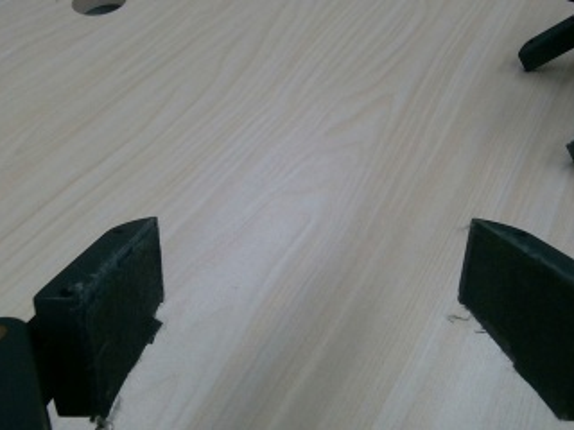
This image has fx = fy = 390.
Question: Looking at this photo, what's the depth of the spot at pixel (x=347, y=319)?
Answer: Roughly 20.7 cm.

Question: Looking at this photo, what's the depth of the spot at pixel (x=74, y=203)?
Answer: Roughly 23.9 cm.

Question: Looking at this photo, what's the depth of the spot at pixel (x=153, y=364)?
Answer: Roughly 19.2 cm.

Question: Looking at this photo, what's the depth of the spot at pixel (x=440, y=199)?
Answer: Roughly 25.0 cm.

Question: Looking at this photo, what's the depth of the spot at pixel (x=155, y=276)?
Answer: Roughly 9.0 cm.

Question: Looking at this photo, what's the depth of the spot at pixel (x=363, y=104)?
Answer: Roughly 29.3 cm.

